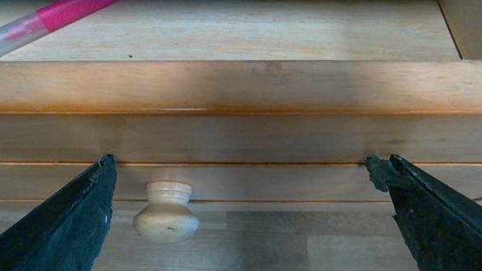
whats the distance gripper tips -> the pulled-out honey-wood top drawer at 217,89 3.6 centimeters in a straight line.
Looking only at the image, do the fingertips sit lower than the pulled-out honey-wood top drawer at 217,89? Yes.
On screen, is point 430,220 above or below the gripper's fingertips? In the image, point 430,220 is below the gripper's fingertips.
